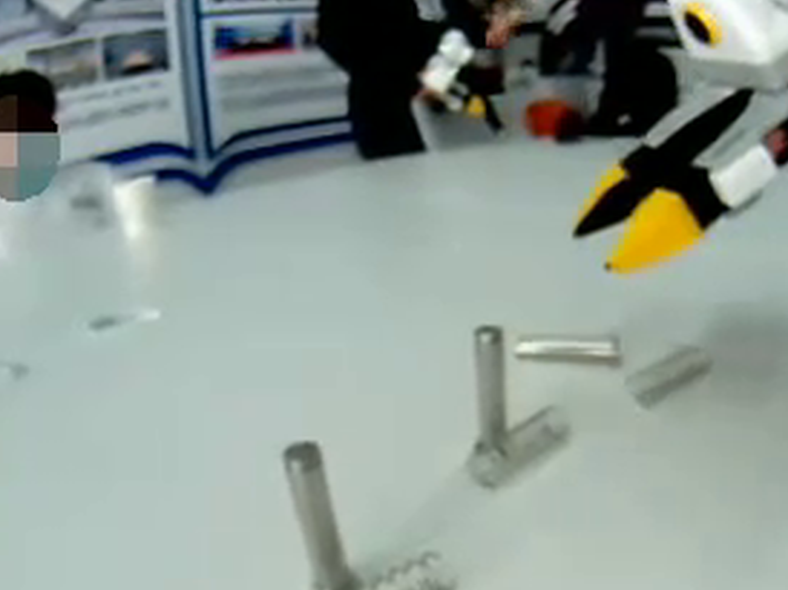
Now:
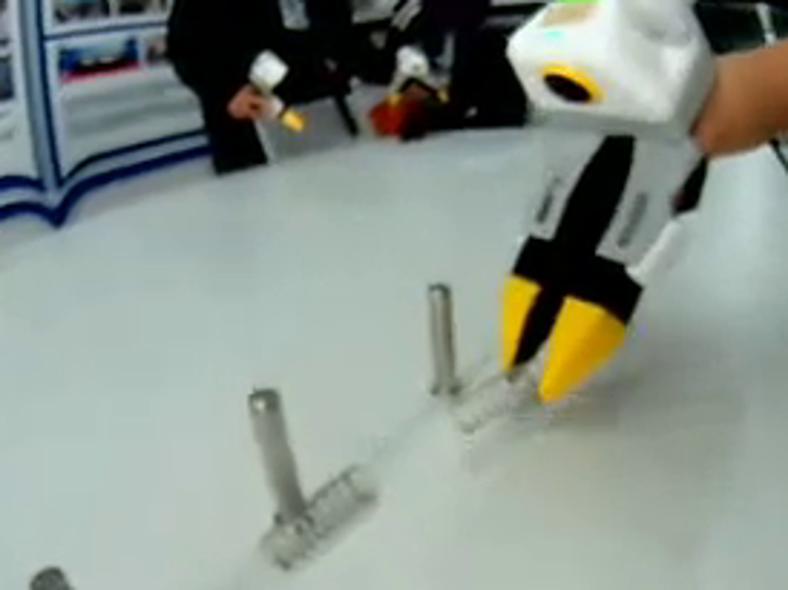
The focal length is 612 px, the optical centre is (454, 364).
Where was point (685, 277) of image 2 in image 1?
out of view
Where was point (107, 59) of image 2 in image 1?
[263, 39]
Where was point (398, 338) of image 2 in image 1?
[568, 309]
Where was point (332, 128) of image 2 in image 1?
[482, 124]
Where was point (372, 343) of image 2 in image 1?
[544, 312]
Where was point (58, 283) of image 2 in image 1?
[226, 239]
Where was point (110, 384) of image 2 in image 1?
[293, 324]
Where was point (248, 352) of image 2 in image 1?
[428, 309]
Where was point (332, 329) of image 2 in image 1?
[506, 297]
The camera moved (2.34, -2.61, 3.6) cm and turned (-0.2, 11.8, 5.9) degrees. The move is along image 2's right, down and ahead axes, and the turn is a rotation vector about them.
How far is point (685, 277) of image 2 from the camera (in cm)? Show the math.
Same point in image 1: out of view, so can't triangulate
Estimated depth ≈ 46.1 cm
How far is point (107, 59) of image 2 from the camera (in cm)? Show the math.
Same point in image 1: (263, 39)
Lens distortion: too large to triangulate
Estimated depth ≈ 188.2 cm
